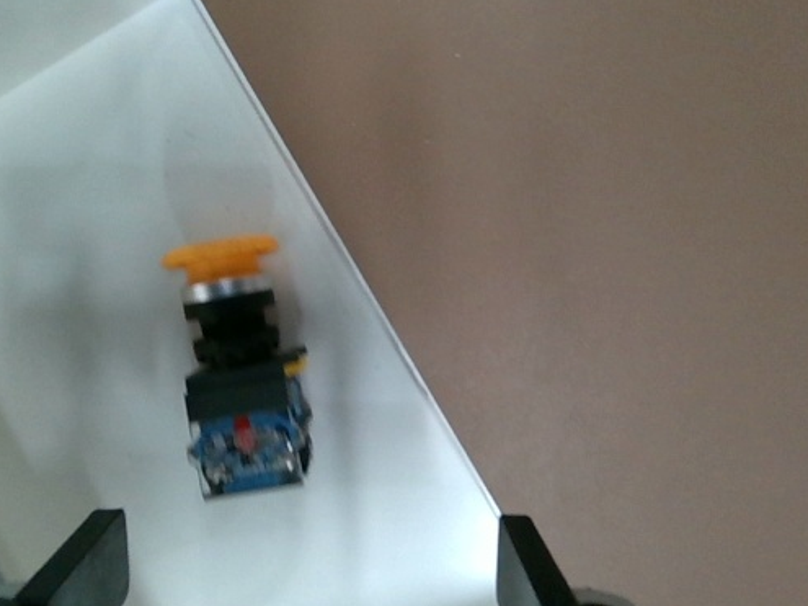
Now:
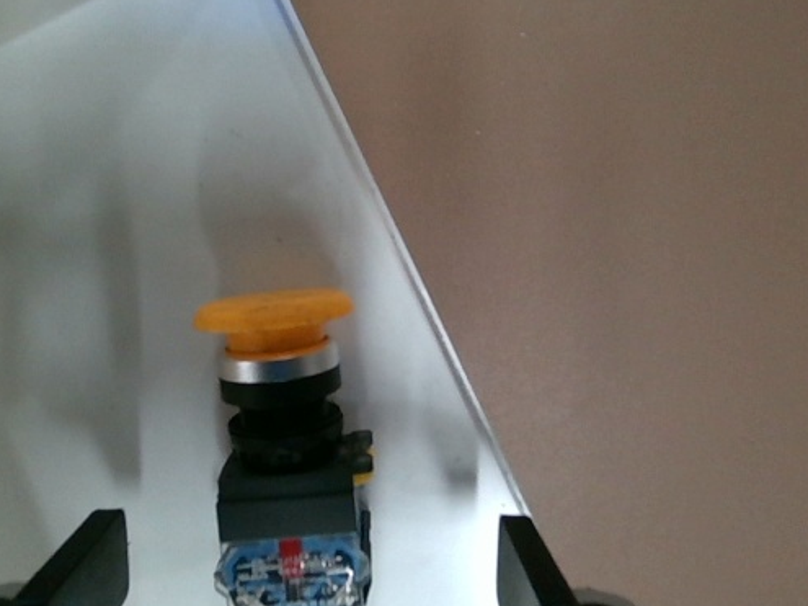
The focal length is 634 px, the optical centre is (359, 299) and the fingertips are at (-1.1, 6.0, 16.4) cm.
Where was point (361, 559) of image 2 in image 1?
[295, 428]
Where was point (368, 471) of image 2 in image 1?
[295, 362]
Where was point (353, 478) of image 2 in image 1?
[284, 367]
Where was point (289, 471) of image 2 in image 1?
[236, 366]
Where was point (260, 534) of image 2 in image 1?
[218, 415]
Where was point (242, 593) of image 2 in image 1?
[209, 464]
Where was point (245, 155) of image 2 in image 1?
[196, 148]
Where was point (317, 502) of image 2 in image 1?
[258, 387]
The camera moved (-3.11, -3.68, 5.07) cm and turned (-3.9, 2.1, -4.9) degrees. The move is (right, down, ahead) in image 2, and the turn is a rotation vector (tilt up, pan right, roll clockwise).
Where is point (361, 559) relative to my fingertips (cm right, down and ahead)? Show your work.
In image 1: (295, 428)
Lens distortion: small
Without the rotation = (295, 428) rotated by (3.9, -2.1, 4.9) degrees = (263, 377)
Parallax in y = 377 - 559 = -182 px
Pixels from centre = 377 - 299 = 78 px
Depth = (focal length * move down - pixels from centre * move ahead) / parallax = (634 * (-3.68) - 78 * 5.07) / (-182) = (-2333.12 - 395.46) / (-182) = -2728.58 / (-182) = 15.0 cm
Right of the camera = (x - centre x) * depth / focal length = (361 - 359) * 15.0 / 634 = 0.0 cm
Down from the camera = (y - centre y) * depth / focal length = (559 - 299) * 15.0 / 634 = 6.2 cm
From the fingertips = (right, down, depth) - fingertips = (0.0, 6.2, 15.0) - (-1.1, 6.0, 16.4) = (1.1, 0.2, -1.4) cm
Between the fingers? yes
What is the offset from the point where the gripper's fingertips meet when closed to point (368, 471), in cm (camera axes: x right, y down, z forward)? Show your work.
In image 1: (295, 362)
Lens distortion: small
Without the rotation = (295, 362) rotated by (3.9, -2.1, 4.9) degrees = (268, 312)
Parallax in y = 312 - 471 = -159 px
Pixels from centre = 312 - 299 = 13 px
Depth = (focal length * move down - pixels from centre * move ahead) / parallax = (634 * (-3.68) - 13 * 5.07) / (-159) = (-2333.12 - 65.91) / (-159) = -2399.03 / (-159) = 15.1 cm
Right of the camera = (x - centre x) * depth / focal length = (368 - 359) * 15.1 / 634 = 0.2 cm
Down from the camera = (y - centre y) * depth / focal length = (471 - 299) * 15.1 / 634 = 4.1 cm
From the fingertips = (right, down, depth) - fingertips = (0.2, 4.1, 15.1) - (-1.1, 6.0, 16.4) = (1.3, -1.9, -1.3) cm
Between the fingers? no
